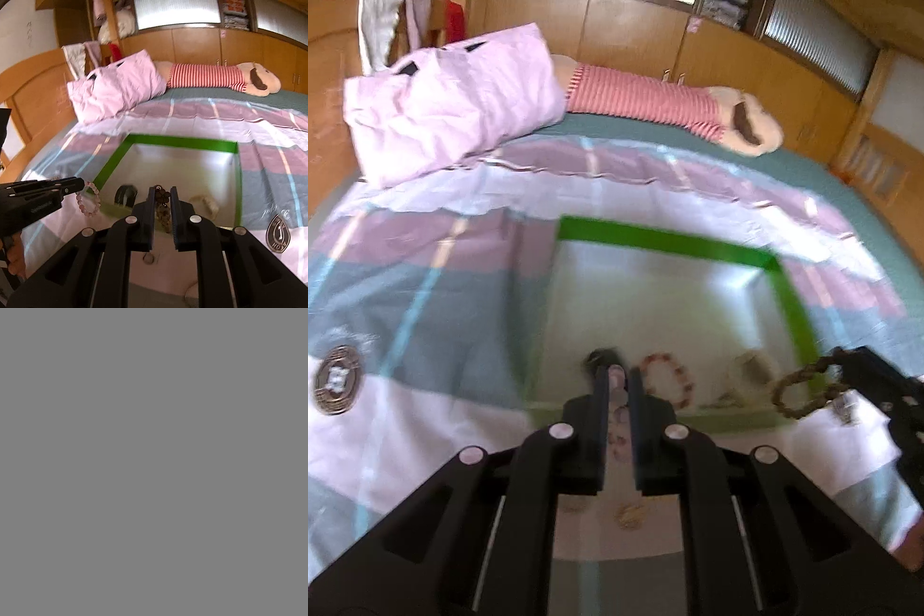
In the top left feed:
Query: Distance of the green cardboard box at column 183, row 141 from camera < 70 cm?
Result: yes
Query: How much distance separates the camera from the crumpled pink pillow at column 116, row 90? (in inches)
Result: around 25.7 in
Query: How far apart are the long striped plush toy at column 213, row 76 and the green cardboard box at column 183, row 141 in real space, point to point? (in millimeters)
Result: around 752 mm
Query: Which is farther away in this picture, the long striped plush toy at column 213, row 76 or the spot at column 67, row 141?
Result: the long striped plush toy at column 213, row 76
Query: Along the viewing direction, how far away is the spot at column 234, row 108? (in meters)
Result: around 0.561 m
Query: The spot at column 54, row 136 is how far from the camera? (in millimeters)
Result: around 617 mm
